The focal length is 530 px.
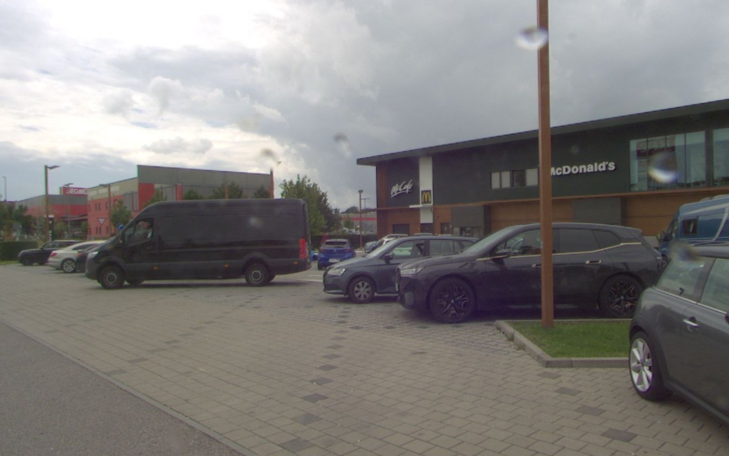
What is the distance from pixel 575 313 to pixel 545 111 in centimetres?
407

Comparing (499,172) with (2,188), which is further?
(499,172)

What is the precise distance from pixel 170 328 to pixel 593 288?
23.7ft

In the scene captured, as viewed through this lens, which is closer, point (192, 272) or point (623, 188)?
point (192, 272)

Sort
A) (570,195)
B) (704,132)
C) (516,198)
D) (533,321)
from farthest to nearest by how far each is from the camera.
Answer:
1. (516,198)
2. (570,195)
3. (704,132)
4. (533,321)

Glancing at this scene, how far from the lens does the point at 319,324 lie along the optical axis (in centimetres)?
914

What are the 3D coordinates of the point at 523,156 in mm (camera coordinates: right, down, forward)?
(13515, -5835, 44414)

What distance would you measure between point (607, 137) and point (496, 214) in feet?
36.7

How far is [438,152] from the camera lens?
161 ft

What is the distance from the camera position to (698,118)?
115 ft

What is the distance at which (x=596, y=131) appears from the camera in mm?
39257

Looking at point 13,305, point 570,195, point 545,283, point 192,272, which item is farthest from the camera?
point 570,195

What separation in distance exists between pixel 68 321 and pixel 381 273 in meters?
6.15

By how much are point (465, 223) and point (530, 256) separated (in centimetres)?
3901

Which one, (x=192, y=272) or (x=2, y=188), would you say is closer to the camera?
(x=192, y=272)

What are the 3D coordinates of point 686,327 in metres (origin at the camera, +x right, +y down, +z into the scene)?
(2.56, 0.76, 4.13)

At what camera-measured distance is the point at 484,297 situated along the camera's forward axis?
29.3 feet

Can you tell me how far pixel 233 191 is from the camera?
164 feet

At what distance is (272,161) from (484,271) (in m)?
24.7

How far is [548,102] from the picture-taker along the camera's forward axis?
25.2 ft

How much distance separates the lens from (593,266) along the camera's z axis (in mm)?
8940

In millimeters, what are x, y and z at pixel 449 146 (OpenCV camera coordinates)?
(7723, -7113, 47862)

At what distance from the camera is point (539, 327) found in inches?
309
